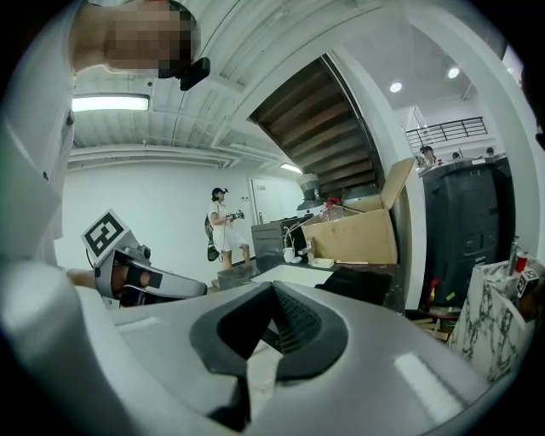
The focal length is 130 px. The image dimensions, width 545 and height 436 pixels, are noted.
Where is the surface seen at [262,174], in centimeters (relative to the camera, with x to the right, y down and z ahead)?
(-27.6, -118.6, 349.9)

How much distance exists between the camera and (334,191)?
262.9 cm

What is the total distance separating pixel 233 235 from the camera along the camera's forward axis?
212.7 centimetres

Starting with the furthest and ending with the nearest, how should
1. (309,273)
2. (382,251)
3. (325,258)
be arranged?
(325,258), (309,273), (382,251)

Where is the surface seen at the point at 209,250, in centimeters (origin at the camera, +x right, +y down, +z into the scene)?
(-111.6, 59.5, 213.3)

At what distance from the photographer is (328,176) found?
243.8 cm

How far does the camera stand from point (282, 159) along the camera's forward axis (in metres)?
3.14

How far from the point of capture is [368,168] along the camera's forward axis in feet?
6.18

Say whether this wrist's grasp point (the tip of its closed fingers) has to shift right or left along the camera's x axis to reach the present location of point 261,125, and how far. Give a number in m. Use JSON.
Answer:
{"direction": "left", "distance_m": 0.161}

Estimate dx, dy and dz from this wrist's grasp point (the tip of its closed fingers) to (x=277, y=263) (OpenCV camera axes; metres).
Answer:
(0.041, 0.290, 0.820)

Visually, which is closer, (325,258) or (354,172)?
(325,258)

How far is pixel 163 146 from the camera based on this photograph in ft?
5.24

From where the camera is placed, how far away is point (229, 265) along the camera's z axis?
204.1 centimetres

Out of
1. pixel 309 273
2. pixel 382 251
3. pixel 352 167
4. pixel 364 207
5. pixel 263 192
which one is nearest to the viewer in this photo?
pixel 382 251

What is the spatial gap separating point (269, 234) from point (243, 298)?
4.122 feet

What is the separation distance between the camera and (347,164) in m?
2.01

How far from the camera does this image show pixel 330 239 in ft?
2.39

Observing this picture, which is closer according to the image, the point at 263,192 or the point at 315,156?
the point at 315,156

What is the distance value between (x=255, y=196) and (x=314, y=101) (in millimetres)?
2388

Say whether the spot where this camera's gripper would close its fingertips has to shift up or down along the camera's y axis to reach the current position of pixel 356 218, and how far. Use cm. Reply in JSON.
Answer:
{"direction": "up", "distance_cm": 4.8}

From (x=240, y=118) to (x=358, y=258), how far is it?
2104 mm

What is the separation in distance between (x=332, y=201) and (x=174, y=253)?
2.50 m

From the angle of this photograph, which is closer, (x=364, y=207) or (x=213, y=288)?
(x=364, y=207)

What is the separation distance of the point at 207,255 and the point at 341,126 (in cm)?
311.0

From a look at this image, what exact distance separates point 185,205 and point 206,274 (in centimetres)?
135.7

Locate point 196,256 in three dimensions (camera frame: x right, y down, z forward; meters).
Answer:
(-1.400, 0.723, 2.119)

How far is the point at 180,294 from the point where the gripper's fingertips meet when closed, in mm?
111
